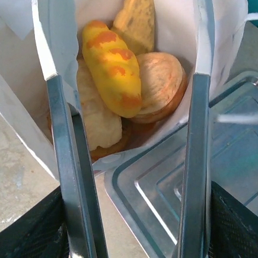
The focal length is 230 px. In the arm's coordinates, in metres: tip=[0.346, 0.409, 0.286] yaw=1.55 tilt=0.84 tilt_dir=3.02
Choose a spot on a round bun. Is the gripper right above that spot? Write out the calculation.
Round bun: at (159, 82)
Spot straight below the gripper: (120, 198)
Gap right in the image ≈ 0.037 m
Gap up in the image ≈ 0.118 m
Image right, in the arm's axes = (cos(yaw), sin(yaw)) = (cos(1.55), sin(1.55)) = (0.021, 1.000)
Image up, in the arm's axes = (-sin(yaw), cos(yaw)) = (-1.000, 0.021)
Move = gap right × image right + gap up × image up = 0.037 × (0.021, 1.000) + 0.118 × (-1.000, 0.021) = (-0.117, 0.039) m
Target = tip + move = (0.346, 0.409) + (-0.117, 0.039) = (0.229, 0.448) m
Distance to move = √((-0.117)² + 0.039²) = 0.123 m
Lined up (within 0.02 m)? 0.123 ≥ 0.02, so no
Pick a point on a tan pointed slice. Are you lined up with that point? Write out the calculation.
Tan pointed slice: at (136, 15)
Spot straight below the gripper: (120, 198)
Gap right in the image ≈ 0.012 m
Gap up in the image ≈ 0.206 m
Image right, in the arm's axes = (cos(yaw), sin(yaw)) = (cos(1.55), sin(1.55)) = (0.021, 1.000)
Image up, in the arm's axes = (-sin(yaw), cos(yaw)) = (-1.000, 0.021)
Move = gap right × image right + gap up × image up = 0.012 × (0.021, 1.000) + 0.206 × (-1.000, 0.021) = (-0.206, 0.016) m
Target = tip + move = (0.346, 0.409) + (-0.206, 0.016) = (0.140, 0.425) m
Distance to move = √((-0.206)² + 0.016²) = 0.207 m
Lined up (within 0.02 m)? 0.207 ≥ 0.02, so no
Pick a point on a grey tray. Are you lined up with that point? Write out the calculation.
Grey tray: at (223, 169)
Spot straight below the gripper: (120, 198)
Gap right in the image ≈ 0.167 m
Gap up in the image ≈ 0.043 m
Image right, in the arm's axes = (cos(yaw), sin(yaw)) = (cos(1.55), sin(1.55)) = (0.021, 1.000)
Image up, in the arm's axes = (-sin(yaw), cos(yaw)) = (-1.000, 0.021)
Move = gap right × image right + gap up × image up = 0.167 × (0.021, 1.000) + 0.043 × (-1.000, 0.021) = (-0.039, 0.168) m
Target = tip + move = (0.346, 0.409) + (-0.039, 0.168) = (0.307, 0.577) m
Distance to move = √((-0.039)² + 0.168²) = 0.172 m
Lined up (within 0.02 m)? 0.172 ≥ 0.02, so no
